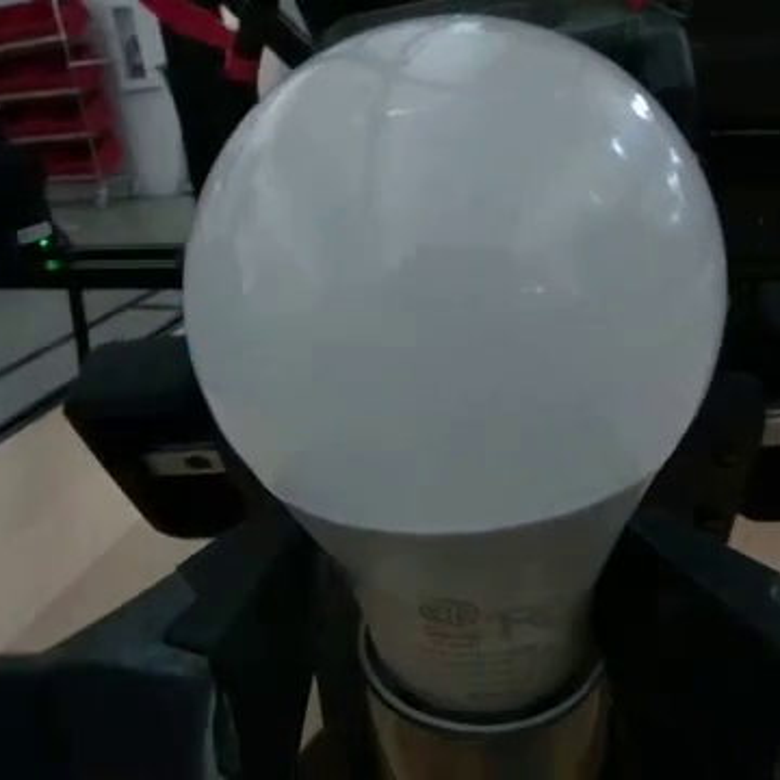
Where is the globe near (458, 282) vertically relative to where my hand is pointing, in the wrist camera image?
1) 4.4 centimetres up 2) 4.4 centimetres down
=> 1)
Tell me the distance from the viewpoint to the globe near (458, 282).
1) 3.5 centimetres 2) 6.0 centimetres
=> 2)
